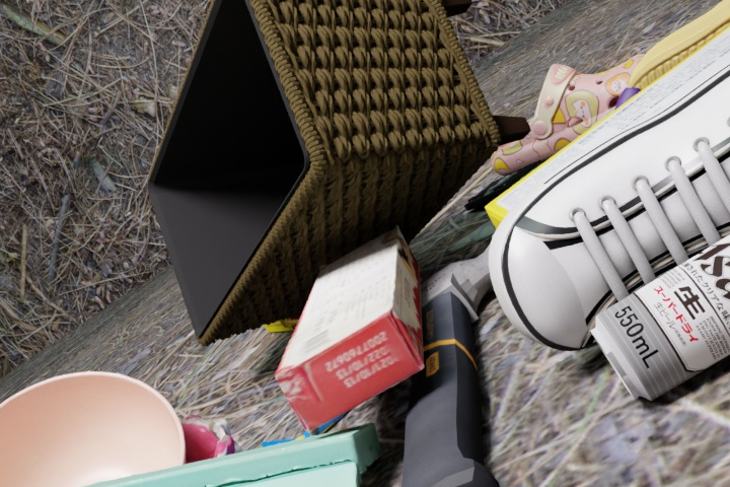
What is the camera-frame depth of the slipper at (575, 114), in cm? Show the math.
Edges: (495, 171), (642, 56)
Physical size across the line of sight ≈ 18.2 cm
Size in the image = √((642 - 495)² + (171 - 56)²) = 187 px
Focal length ≈ 930 px
Distance from the camera = focal length × physical size / size in the image = 930 × 18.2 / 187 = 90.5 cm
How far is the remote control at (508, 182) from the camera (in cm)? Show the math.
Edges: (471, 211), (541, 160)
Physical size across the line of sight ≈ 8.3 cm
Size in the image = √((541 - 471)² + (211 - 160)²) = 87 px
Distance from the camera = focal length × physical size / size in the image = 930 × 8.3 / 87 = 88.7 cm
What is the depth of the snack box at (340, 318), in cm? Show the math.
Edges: (274, 373), (421, 291)
Physical size across the line of sight ≈ 10.9 cm
Size in the image = √((421 - 274)² + (373 - 291)²) = 168 px
Distance from the camera = focal length × physical size / size in the image = 930 × 10.9 / 168 = 60.3 cm
